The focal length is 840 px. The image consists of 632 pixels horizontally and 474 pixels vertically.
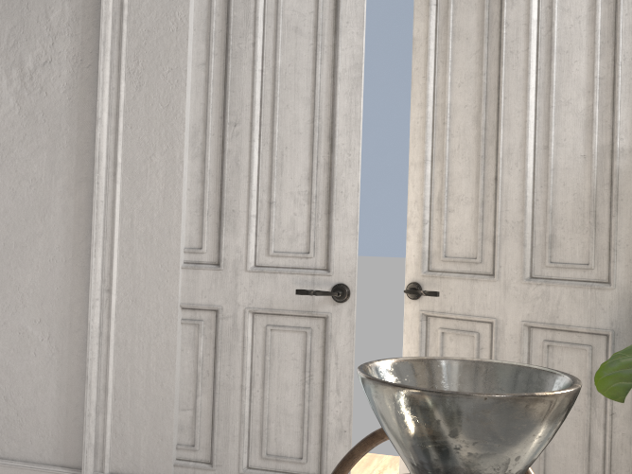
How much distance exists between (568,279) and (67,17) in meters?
2.49

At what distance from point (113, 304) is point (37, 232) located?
1.69 feet

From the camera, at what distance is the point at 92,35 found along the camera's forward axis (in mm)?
3792

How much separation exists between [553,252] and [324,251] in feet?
3.05

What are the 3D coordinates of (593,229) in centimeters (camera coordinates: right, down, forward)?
(107, -3, 322)

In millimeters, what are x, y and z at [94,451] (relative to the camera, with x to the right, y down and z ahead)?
(-983, 951, 3759)

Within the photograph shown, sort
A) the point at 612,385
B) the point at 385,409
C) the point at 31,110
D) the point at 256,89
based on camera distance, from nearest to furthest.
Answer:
the point at 385,409 → the point at 612,385 → the point at 256,89 → the point at 31,110

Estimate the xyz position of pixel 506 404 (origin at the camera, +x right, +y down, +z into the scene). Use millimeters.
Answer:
(88, 77, 387)

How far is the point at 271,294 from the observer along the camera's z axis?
3.55 metres

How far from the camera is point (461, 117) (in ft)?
11.9

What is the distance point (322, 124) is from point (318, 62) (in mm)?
259

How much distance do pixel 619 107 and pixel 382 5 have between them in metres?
41.1

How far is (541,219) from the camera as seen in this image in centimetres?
337

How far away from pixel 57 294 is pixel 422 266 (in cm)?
166

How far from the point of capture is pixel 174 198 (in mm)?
3664

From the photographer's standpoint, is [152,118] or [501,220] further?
[152,118]

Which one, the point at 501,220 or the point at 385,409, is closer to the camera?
the point at 385,409

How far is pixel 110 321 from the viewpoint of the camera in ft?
12.3

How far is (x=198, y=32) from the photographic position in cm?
368

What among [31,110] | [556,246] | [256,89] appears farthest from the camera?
[31,110]

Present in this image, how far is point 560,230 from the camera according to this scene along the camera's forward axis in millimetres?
3322

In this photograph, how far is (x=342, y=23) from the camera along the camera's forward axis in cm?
346
